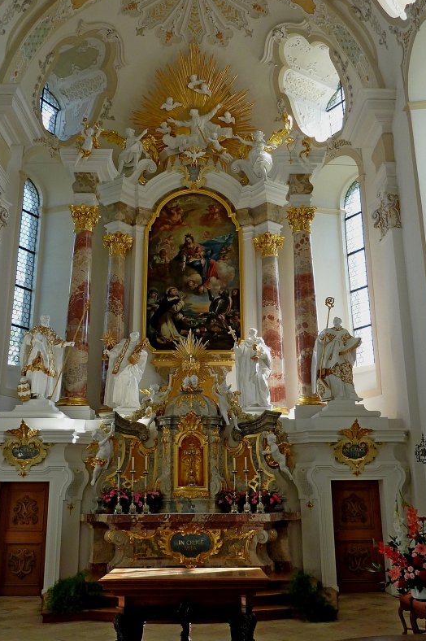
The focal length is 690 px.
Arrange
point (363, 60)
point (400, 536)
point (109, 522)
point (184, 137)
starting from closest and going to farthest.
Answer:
point (400, 536), point (109, 522), point (363, 60), point (184, 137)

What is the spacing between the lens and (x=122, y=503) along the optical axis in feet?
36.2

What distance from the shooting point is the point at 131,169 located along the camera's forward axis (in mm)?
15199

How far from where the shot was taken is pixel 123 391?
1290 centimetres

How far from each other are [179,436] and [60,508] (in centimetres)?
223

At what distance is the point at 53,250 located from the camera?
15.5 meters

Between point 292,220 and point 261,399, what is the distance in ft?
13.3

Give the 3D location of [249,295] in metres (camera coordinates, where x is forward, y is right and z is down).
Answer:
(14.80, 0.79, -0.53)

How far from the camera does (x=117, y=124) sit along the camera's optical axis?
1612 centimetres

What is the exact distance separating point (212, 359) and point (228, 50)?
7.27 m

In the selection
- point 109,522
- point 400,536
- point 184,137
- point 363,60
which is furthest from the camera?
point 184,137

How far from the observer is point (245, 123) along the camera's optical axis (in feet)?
52.7

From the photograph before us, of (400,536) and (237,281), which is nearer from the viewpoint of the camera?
(400,536)

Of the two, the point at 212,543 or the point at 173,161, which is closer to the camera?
the point at 212,543

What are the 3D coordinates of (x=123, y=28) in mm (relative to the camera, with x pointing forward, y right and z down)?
(15218, -1997, -6538)

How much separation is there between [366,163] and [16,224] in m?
7.32

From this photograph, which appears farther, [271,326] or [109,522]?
[271,326]

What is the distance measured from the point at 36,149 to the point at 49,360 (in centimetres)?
512

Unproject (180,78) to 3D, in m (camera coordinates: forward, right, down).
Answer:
(15.85, -0.75, -5.63)

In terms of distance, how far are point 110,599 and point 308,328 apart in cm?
627

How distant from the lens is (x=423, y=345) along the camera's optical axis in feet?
36.5

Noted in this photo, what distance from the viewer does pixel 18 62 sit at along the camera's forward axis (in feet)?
43.6

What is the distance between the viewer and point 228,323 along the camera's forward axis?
47.9ft
